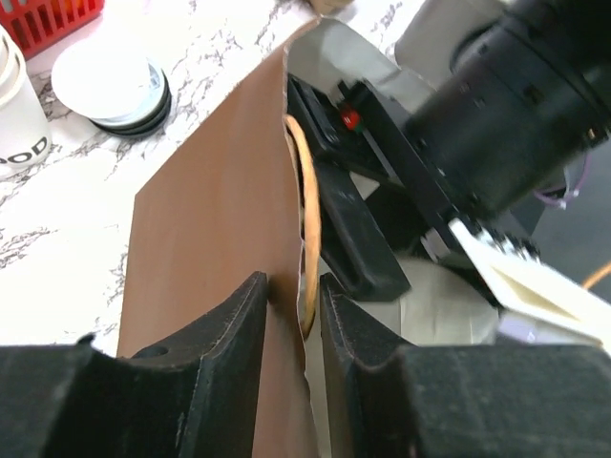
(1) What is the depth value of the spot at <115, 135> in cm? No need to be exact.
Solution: 40
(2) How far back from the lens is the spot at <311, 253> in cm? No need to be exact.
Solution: 12
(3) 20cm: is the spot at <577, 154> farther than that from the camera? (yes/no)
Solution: no
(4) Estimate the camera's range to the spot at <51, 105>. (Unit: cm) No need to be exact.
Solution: 40
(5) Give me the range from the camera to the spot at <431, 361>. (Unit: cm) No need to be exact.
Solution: 3
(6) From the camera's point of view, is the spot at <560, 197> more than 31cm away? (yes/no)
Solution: yes
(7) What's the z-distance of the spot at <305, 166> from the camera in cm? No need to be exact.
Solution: 13
